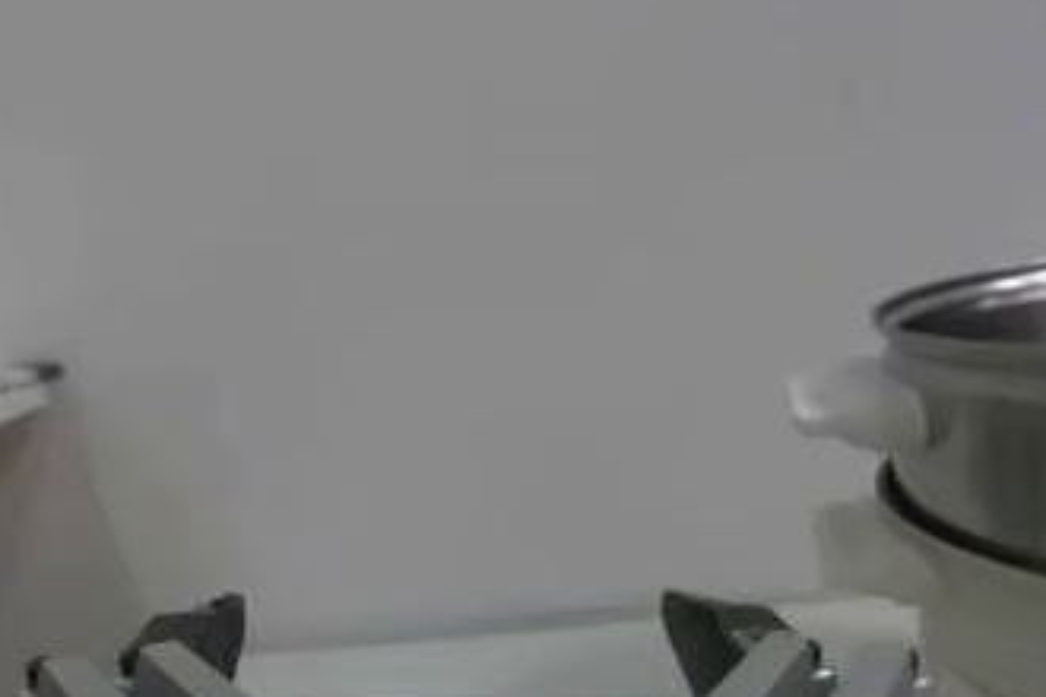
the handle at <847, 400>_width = 4.7 cm
